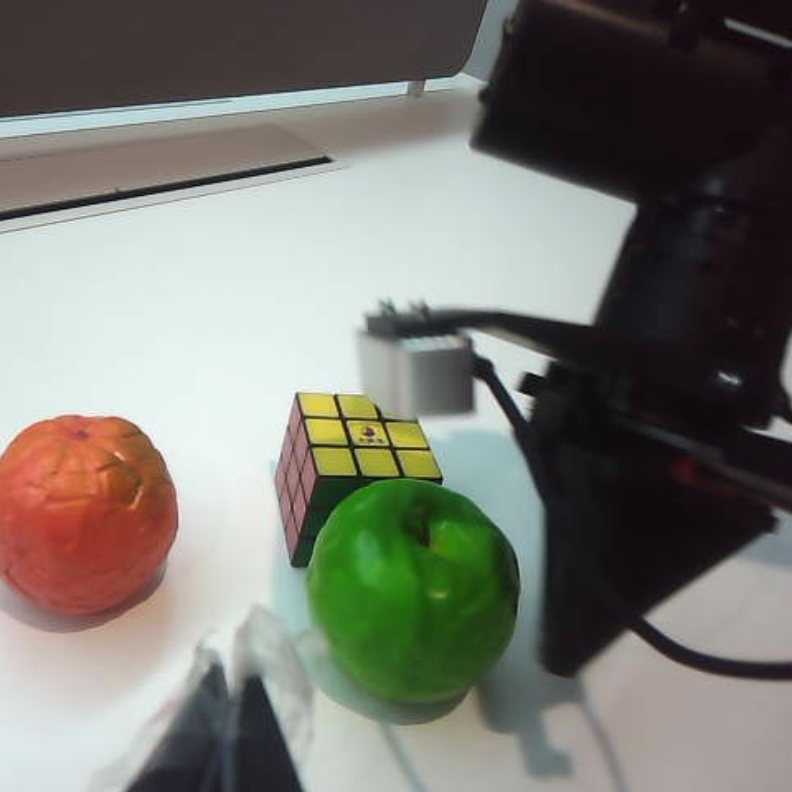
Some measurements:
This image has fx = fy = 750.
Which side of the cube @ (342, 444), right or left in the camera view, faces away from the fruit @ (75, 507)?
Right
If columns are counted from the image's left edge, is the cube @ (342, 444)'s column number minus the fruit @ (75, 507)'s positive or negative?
Positive
